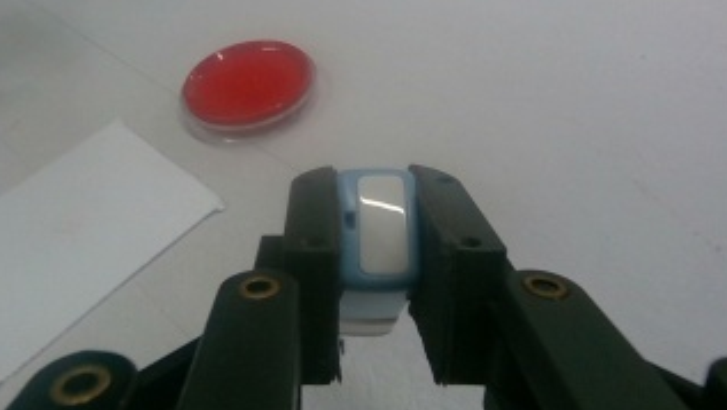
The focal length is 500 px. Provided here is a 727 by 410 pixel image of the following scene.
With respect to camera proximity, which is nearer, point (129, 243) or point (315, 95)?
point (129, 243)

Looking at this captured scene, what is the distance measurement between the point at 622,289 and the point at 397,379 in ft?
0.303

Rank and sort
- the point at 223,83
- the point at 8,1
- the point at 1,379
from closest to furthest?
the point at 1,379 < the point at 223,83 < the point at 8,1

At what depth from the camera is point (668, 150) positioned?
0.239 meters

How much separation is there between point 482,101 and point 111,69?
0.809ft

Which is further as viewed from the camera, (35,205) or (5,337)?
(35,205)

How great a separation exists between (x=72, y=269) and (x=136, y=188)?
0.168 feet

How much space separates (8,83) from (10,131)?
5.8 centimetres

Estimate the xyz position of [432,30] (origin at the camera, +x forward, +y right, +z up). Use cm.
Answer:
(31.8, 4.4, 11.2)

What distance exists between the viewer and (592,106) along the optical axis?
0.856 ft

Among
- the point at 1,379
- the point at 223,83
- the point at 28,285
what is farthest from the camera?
the point at 223,83

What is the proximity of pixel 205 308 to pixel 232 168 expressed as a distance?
3.15 inches

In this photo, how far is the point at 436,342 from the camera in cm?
8.4

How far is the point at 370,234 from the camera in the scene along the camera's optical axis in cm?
9.2

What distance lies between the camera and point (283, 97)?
0.266 meters

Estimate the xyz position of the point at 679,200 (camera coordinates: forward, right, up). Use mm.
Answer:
(222, 134, 2)

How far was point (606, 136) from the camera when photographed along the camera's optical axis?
0.812 ft

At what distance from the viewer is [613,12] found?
12.24 inches

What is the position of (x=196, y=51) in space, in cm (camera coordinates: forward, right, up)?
(33.0, -11.5, 10.6)

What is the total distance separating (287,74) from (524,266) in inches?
6.47

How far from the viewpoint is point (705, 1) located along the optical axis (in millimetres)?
310

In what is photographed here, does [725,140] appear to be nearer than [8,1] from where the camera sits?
Yes

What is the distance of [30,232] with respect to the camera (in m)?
0.238
